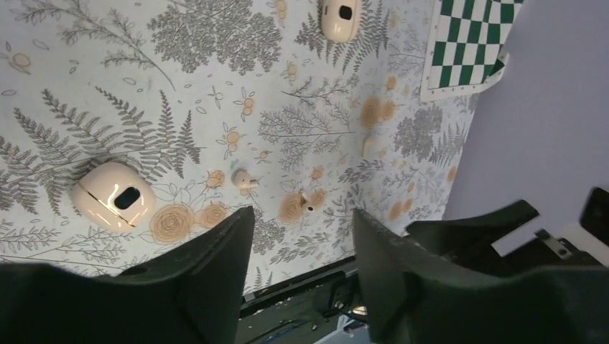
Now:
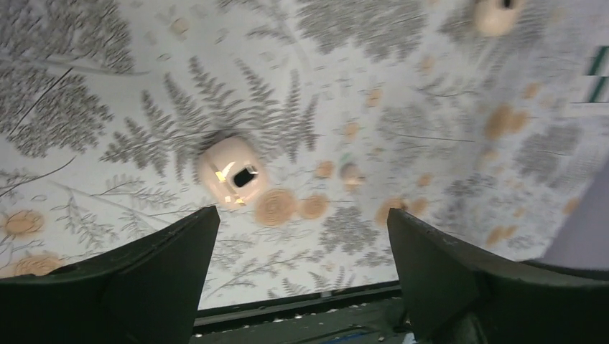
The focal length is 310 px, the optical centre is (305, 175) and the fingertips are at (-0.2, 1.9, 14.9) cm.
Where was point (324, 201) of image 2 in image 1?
[223, 209]
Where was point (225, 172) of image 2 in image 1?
[109, 198]
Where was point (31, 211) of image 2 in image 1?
out of view
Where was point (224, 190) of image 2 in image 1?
[111, 216]
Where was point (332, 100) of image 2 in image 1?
[207, 114]
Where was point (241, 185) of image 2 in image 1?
[125, 208]
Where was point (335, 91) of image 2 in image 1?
[208, 105]
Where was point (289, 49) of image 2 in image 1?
[151, 72]
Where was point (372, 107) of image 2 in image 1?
[248, 115]
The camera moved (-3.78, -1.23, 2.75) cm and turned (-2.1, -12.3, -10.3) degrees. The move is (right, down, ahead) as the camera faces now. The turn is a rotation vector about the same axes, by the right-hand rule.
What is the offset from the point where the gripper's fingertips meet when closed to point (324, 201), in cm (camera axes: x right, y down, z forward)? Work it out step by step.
Same point in image 1: (223, 209)
Lens distortion: small
Corrected for the turn = (223, 209) rotated by (2.1, 12.3, 10.3) degrees = (288, 188)
Disparity in x = 288 - 324 = -36 px
Pixels from centre = 288 - 305 = -17 px
Depth = (focal length × move right - pixels from centre × move ahead) / disparity = (310 × (-3.78) - (-17) × 2.75) / (-36) = (-1171.8 - (-46.75)) / (-36) = -1125.05 / (-36) = 31.3 cm
Right of the camera = (x - centre x) × depth / focal length = (324 - 305) × 31.3 / 310 = 1.9 cm
Down from the camera = (y - centre y) × depth / focal length = (201 - 175) × 31.3 / 310 = 2.6 cm
Offset = (right, down, depth) - fingertips = (1.9, 2.6, 31.3) - (-0.2, 1.9, 14.9) = (2.1, 0.7, 16.4) cm
Would closing now pinch that exact spot? no
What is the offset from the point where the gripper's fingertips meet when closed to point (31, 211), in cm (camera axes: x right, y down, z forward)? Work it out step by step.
Same point in image 1: out of view, so can't triangulate
Depth by eye ≈ 19.6 cm
Right of the camera ≈ -17.6 cm
Down from the camera ≈ 2.3 cm
Offset = (right, down, depth) - fingertips = (-17.6, 2.3, 19.6) - (-0.2, 1.9, 14.9) = (-17.4, 0.4, 4.7) cm
Would closing now pinch that exact spot? no
